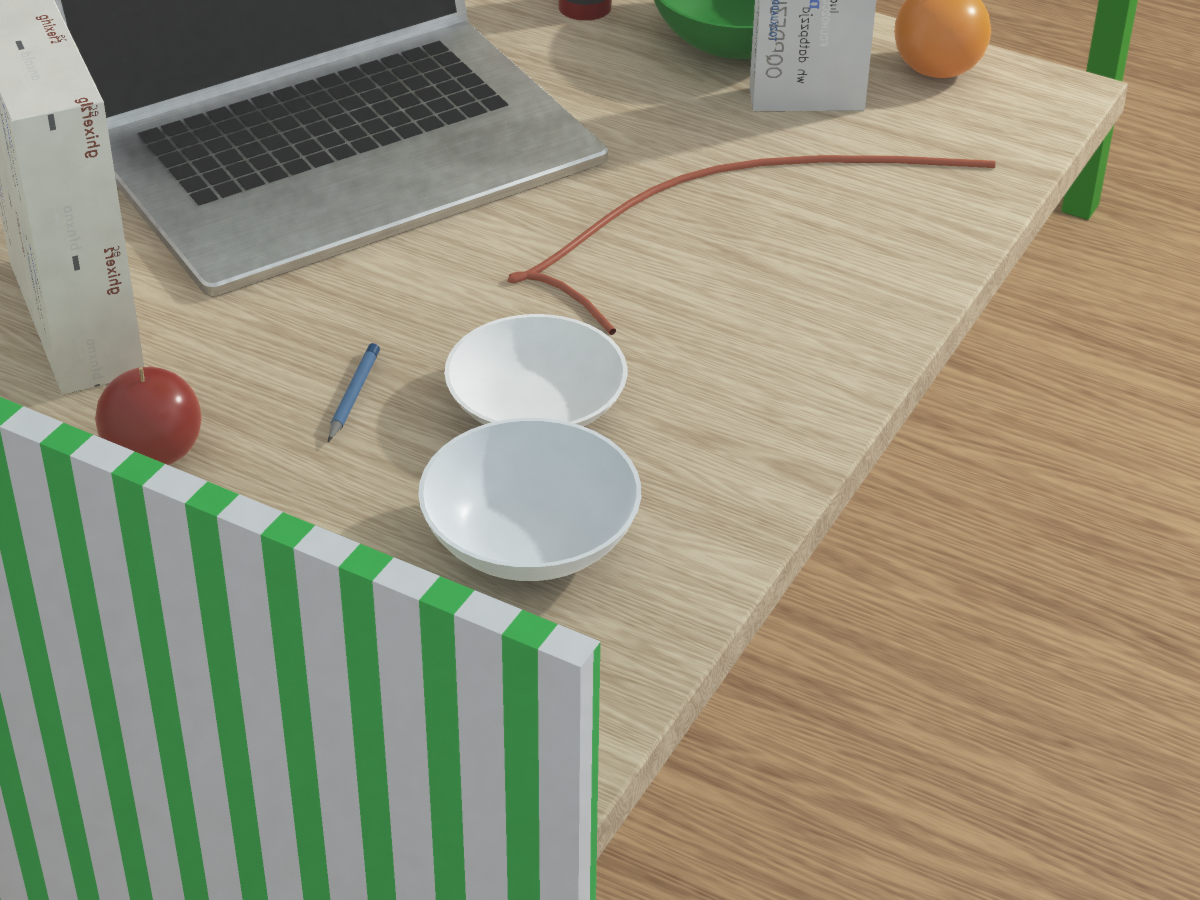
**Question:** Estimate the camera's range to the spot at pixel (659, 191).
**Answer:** roughly 171cm

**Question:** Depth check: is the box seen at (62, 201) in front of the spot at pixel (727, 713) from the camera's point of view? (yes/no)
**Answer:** yes

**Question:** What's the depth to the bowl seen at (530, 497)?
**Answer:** roughly 145cm

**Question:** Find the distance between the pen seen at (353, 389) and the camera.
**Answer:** roughly 152cm

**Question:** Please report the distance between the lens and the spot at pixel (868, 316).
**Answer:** roughly 160cm

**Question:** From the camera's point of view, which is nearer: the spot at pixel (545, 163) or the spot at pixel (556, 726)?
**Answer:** the spot at pixel (556, 726)

